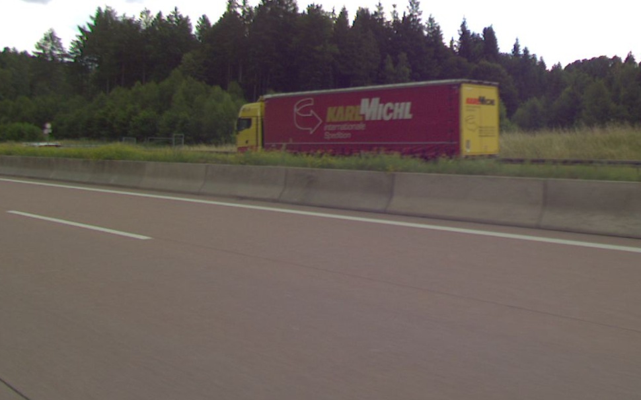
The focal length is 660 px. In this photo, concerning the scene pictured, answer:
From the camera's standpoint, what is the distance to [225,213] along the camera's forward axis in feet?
44.0

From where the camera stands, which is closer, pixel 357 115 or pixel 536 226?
pixel 536 226

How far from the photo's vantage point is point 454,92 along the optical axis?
25998 mm

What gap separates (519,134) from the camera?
2486cm

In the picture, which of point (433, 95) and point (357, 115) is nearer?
point (433, 95)

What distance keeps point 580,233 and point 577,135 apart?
29.6 m

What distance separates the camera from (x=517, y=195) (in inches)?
428

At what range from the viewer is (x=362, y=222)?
1145 cm

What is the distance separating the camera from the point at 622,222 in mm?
9309

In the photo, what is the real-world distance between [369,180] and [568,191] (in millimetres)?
4598

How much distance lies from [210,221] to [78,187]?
36.7 feet

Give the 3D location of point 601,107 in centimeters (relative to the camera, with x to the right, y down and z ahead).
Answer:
(2700, -843, 5981)

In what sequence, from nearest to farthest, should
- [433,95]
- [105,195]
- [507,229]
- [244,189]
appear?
[507,229] → [244,189] → [105,195] → [433,95]

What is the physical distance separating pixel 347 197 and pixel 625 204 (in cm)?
611

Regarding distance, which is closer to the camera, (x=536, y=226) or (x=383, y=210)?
(x=536, y=226)

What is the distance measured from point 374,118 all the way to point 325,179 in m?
15.5

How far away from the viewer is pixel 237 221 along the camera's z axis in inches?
478

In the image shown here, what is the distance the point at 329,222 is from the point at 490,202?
2.81m

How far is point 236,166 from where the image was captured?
17.4 metres

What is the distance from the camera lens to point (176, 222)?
1232 cm

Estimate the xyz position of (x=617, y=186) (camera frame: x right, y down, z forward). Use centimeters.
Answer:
(450, -17, 948)

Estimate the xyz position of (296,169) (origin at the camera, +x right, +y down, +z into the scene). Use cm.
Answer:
(-52, -69, 1549)

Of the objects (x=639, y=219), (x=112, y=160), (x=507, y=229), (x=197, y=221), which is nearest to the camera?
(x=639, y=219)
